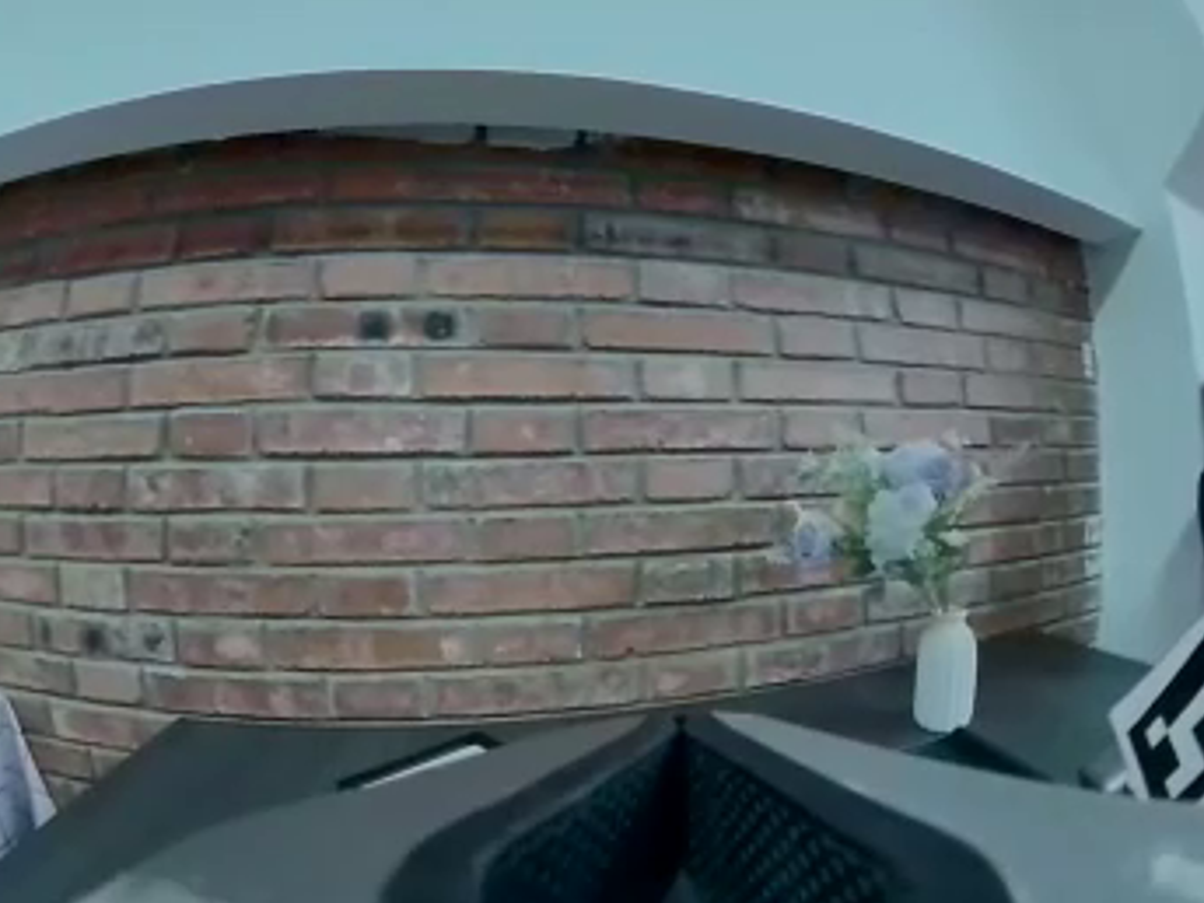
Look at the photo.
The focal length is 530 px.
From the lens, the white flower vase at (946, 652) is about 47.3cm away.
